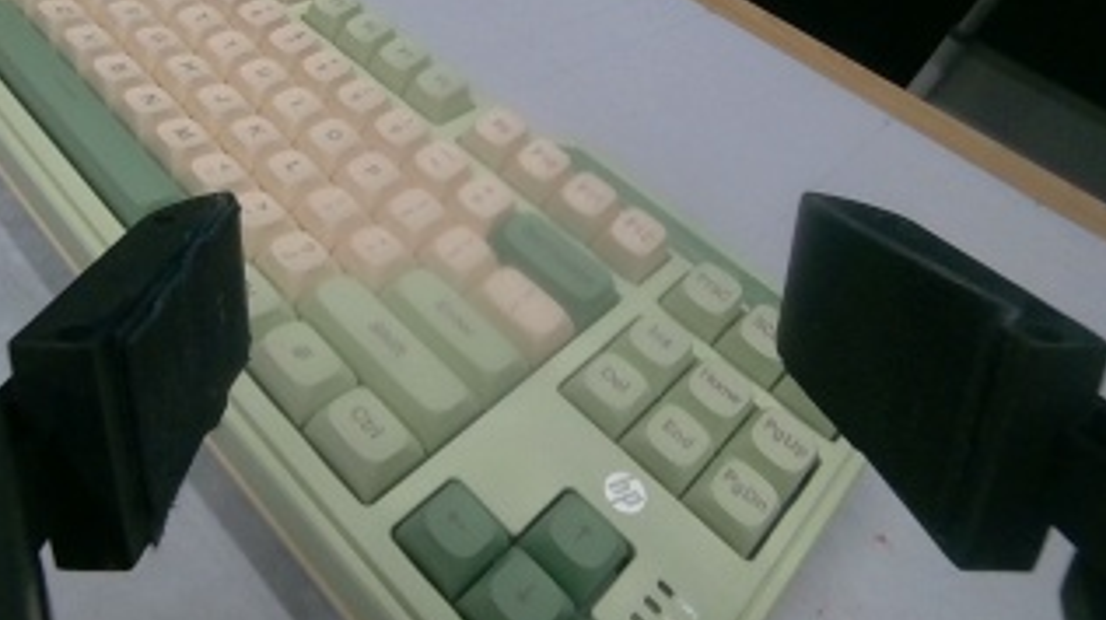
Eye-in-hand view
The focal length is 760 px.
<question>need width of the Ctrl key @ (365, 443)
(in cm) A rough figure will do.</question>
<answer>Approximately 2 cm.</answer>
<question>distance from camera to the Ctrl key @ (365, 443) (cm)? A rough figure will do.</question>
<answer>Its depth is about 17 cm.</answer>
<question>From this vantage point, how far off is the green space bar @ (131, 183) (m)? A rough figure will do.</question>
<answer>The green space bar @ (131, 183) sits about 0.21 m away.</answer>
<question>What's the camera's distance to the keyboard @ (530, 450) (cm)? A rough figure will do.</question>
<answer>That's 18 cm.</answer>
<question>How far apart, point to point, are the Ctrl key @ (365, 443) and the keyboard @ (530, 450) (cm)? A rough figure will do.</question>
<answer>About 4 cm, straight-line.</answer>
